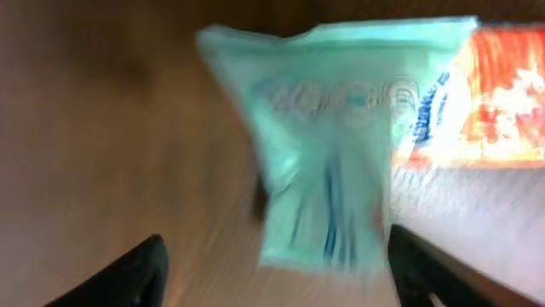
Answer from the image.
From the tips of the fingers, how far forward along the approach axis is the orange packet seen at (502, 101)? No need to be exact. Something like 3 centimeters.
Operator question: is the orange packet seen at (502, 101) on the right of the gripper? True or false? True
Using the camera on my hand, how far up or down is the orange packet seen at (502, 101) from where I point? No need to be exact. It's 5 centimeters up.
